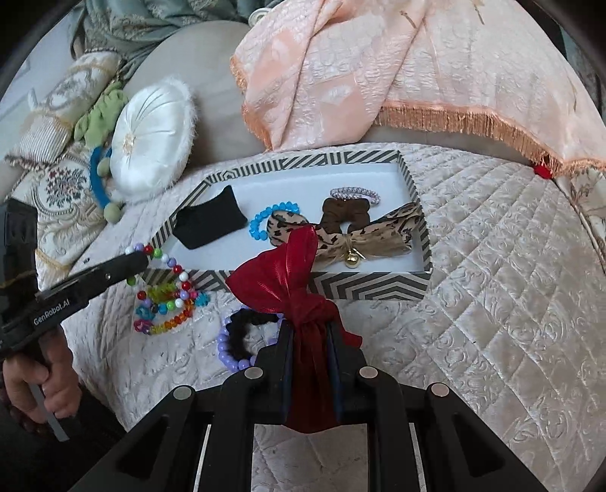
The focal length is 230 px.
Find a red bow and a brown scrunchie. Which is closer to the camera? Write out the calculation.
Red bow: at (272, 281), depth ≈ 12.4 cm
Brown scrunchie: at (337, 210), depth ≈ 23.2 cm
Comparison: 12.4 < 23.2
Closer to the camera: red bow
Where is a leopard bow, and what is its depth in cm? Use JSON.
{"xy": [388, 236], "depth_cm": 19.4}
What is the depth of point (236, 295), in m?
0.136
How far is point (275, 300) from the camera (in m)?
0.121
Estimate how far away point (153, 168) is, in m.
0.463
